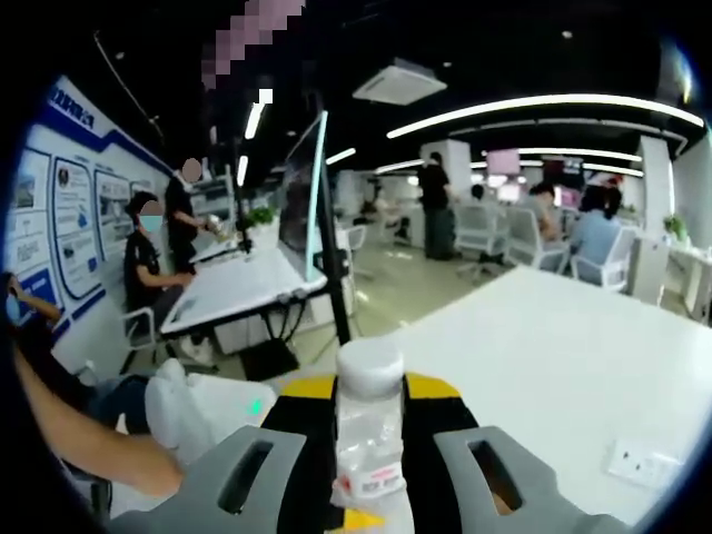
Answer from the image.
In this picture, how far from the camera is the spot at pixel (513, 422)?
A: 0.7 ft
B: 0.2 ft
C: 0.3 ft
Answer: A: 0.7 ft
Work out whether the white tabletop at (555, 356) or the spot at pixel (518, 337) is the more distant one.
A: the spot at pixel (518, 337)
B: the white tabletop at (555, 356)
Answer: A: the spot at pixel (518, 337)
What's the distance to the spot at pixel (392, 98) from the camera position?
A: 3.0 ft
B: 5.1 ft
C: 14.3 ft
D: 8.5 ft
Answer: D: 8.5 ft
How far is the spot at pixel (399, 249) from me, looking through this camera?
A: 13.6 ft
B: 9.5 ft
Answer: A: 13.6 ft
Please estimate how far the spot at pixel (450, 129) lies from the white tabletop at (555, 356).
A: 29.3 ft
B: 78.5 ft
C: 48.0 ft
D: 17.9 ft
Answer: D: 17.9 ft
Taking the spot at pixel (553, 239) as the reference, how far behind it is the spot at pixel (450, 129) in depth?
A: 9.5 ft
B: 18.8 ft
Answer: A: 9.5 ft
